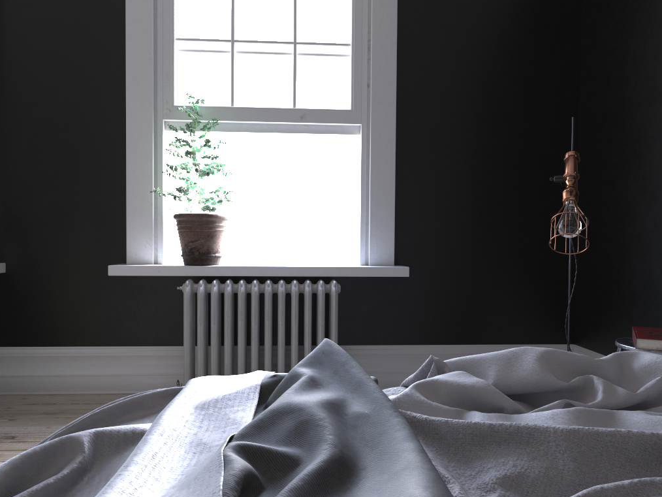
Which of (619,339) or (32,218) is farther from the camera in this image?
(32,218)

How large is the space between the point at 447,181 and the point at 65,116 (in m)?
2.73

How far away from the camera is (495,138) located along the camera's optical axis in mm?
4249

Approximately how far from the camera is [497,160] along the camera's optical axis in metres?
4.25

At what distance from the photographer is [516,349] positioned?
1.49 metres

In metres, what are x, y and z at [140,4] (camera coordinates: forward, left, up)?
(3.91, 1.28, 1.63)

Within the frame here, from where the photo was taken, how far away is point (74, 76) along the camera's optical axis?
403 centimetres

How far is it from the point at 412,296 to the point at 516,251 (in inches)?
33.4

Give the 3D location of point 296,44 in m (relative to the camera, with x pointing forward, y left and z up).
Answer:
(4.05, 0.24, 1.42)

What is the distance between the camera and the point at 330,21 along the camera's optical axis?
4.06 metres

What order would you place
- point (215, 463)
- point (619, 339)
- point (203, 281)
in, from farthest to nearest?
point (203, 281) → point (619, 339) → point (215, 463)

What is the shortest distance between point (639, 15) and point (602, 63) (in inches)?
17.3

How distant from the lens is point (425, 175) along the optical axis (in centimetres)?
422

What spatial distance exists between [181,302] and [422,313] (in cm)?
174

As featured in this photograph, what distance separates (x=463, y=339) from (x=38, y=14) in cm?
377

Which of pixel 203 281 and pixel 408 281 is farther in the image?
pixel 408 281

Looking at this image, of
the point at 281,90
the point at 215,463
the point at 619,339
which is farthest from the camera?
the point at 281,90

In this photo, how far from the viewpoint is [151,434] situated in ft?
3.65

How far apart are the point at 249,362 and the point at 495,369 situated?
288 centimetres

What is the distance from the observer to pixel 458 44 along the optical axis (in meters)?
4.22

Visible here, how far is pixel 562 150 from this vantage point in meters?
4.29

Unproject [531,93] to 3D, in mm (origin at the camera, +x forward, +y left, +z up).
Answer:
(4264, -1470, 1137)
